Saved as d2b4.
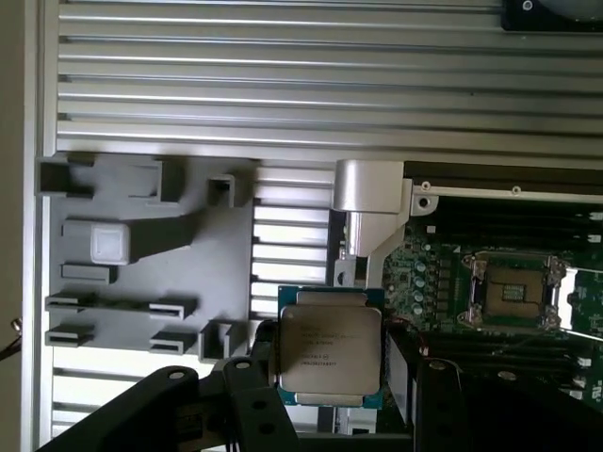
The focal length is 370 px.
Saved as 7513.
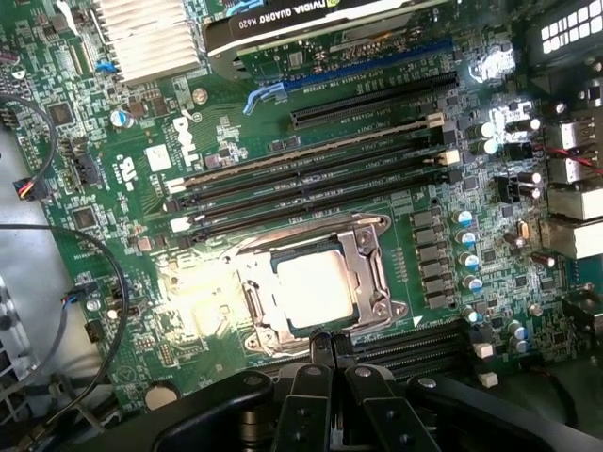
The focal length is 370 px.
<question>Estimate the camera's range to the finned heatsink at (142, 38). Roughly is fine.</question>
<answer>7 inches.</answer>
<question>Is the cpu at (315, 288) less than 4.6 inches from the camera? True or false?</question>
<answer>False.</answer>
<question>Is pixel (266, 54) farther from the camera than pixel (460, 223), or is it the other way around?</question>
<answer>Pixel (460, 223).</answer>
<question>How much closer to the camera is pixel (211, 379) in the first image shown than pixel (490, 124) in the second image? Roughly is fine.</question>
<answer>3 inches.</answer>
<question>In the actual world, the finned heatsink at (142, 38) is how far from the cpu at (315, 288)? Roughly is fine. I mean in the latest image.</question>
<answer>6 inches.</answer>
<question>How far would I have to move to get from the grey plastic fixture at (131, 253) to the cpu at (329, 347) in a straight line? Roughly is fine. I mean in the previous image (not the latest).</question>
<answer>6 inches.</answer>
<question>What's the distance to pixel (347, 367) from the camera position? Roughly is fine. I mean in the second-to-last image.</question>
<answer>6 inches.</answer>
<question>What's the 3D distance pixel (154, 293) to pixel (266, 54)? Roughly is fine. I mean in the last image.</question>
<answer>6 inches.</answer>
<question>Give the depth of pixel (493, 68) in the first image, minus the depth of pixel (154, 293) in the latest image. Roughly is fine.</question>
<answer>6 inches.</answer>
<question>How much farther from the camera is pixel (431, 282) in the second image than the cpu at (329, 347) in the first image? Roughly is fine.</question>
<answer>3 inches.</answer>
